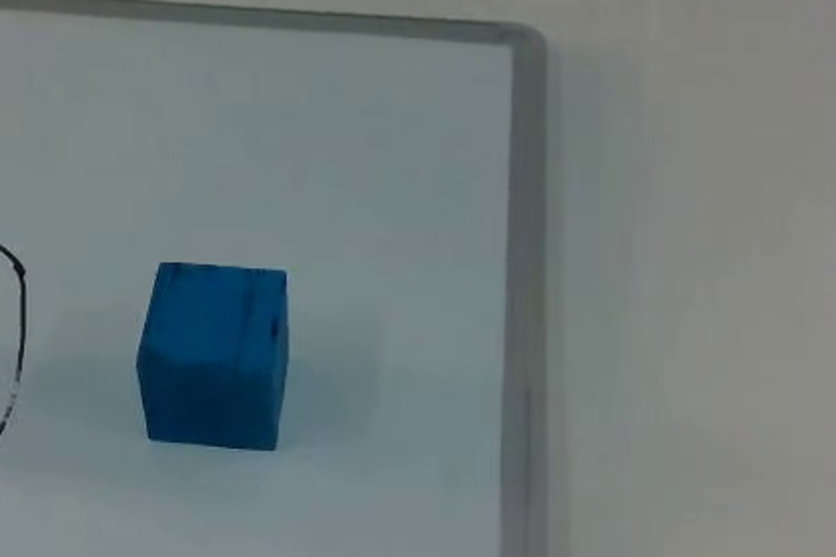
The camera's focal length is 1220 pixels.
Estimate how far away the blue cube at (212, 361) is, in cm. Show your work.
True span ≈ 6.8 cm
Endpoints: (206, 443), (219, 268)
Span in the image = √((219 - 206)² + (443 - 268)²) = 175 px
Distance from the camera = focal length × true span / span in the image = 1220 × 6.8 / 175 = 47.4 cm
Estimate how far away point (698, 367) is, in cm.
49.8
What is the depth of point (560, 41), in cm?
64.1
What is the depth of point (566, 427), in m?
0.479
